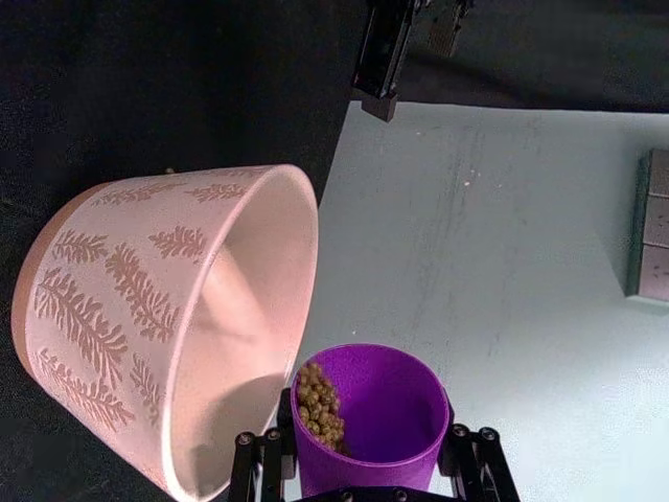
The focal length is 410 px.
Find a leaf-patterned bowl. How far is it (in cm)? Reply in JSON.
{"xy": [163, 292], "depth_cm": 11.7}
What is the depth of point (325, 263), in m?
0.789
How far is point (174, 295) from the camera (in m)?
0.115
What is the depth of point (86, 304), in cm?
12.7
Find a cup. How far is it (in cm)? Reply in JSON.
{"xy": [395, 410], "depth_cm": 16.2}
